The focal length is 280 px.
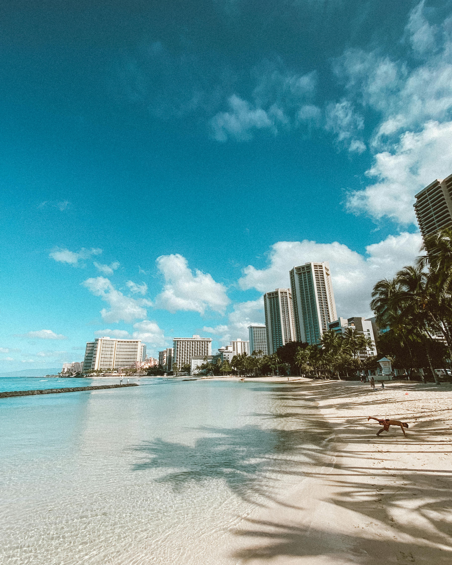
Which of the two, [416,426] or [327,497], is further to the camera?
[416,426]

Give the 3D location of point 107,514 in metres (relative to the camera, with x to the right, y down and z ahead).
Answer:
(-3.20, 6.23, 7.41)

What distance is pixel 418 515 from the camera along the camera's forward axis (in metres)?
5.66

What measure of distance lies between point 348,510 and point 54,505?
8111 millimetres

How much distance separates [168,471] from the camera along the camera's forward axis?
409 inches

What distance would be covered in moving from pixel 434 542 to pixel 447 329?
28555 millimetres

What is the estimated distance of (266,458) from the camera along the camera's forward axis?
11180mm

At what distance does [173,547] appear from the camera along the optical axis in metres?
5.79

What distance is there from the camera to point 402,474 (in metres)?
7.81

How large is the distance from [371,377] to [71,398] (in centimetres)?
4940

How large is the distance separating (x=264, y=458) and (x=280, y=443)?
250cm

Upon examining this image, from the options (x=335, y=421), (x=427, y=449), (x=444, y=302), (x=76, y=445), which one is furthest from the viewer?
(x=444, y=302)

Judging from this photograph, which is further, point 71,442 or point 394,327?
point 394,327

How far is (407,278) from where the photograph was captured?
1128 inches

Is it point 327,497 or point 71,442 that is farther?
point 71,442

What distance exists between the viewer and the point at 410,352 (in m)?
38.2

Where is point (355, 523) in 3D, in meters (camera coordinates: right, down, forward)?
(2.71, 5.02, 5.75)

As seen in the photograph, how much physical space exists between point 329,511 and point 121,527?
16.5 feet

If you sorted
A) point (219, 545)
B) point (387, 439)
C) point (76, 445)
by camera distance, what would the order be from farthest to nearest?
point (76, 445), point (387, 439), point (219, 545)

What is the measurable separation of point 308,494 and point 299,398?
2819 cm

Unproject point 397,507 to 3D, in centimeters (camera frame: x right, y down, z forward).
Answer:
(377, 496, 607)

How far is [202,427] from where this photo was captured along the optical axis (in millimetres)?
18297

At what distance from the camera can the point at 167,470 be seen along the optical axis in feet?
34.7
